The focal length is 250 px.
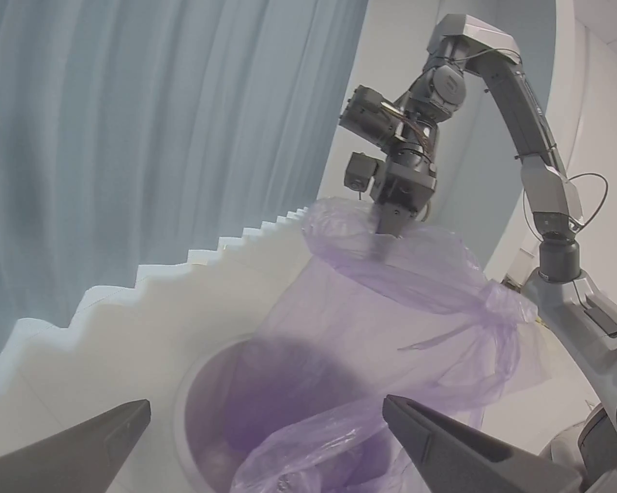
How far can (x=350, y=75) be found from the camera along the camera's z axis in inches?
78.01

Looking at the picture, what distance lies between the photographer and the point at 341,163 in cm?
218.2

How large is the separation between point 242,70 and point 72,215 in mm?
683

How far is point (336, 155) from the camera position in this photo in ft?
7.134

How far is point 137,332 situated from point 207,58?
0.744 metres

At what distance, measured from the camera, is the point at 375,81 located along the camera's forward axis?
198.9cm

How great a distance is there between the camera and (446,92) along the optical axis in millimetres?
273

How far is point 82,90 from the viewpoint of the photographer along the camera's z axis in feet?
1.078

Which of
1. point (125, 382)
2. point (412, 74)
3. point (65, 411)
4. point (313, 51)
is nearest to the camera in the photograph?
point (65, 411)

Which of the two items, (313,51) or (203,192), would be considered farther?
(313,51)

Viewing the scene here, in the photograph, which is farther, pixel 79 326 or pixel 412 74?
pixel 412 74

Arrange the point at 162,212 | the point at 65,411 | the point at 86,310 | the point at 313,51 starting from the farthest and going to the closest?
the point at 313,51, the point at 162,212, the point at 86,310, the point at 65,411

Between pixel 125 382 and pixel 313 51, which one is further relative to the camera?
pixel 313 51

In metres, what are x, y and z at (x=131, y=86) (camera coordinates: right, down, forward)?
(-0.356, -0.361, 0.409)

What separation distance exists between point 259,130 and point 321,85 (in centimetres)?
67.7

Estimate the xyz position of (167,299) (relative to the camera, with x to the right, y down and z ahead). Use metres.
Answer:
(-0.400, 0.148, 0.631)

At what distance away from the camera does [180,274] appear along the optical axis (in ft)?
2.508

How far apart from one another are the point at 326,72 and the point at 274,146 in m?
0.680

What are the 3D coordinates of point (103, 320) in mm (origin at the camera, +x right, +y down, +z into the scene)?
(-499, 173, 468)

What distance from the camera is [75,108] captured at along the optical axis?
1.056 ft

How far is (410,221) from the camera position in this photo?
0.266 meters

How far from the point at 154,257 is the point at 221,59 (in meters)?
0.631

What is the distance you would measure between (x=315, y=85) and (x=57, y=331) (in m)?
1.552
